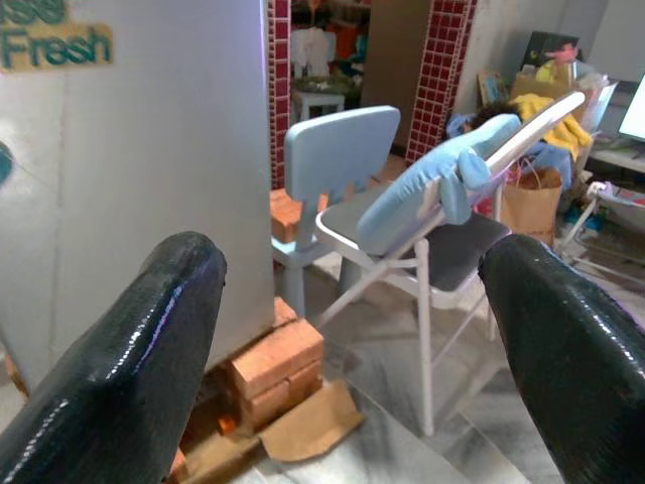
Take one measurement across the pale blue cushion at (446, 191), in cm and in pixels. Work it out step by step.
True size: about 12.7 cm
Edges: (420, 160), (468, 217)
Size in the image = sqrt((468 - 420)^2 + (217 - 160)^2) = 75 px
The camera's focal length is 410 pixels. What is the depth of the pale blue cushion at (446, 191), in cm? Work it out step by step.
Depth = focal length * true size / size in the image = 410 * 12.7 / 75 = 69.4 cm
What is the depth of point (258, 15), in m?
0.607
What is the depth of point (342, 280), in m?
1.289
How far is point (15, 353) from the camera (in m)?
0.545
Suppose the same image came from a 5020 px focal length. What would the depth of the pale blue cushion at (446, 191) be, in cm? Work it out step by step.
Depth = focal length * true size / size in the image = 5020 * 12.7 / 75 = 850.1 cm
